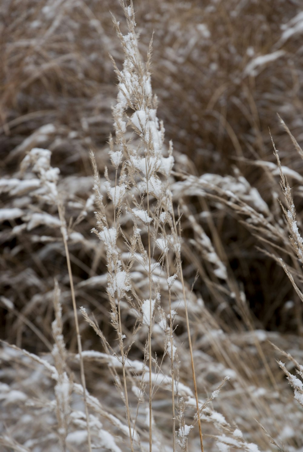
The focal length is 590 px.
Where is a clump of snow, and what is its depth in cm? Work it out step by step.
Location: (148, 311)
Edges: (146, 325), (149, 299)
Apparent size = sqrt((149 - 146)**2 + (325 - 299)**2) = 26 px
True size ~ 2.1 cm
Depth = focal length * true size / apparent size = 590 * 2.1 / 26 = 47.7 cm
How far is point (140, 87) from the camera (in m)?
0.46
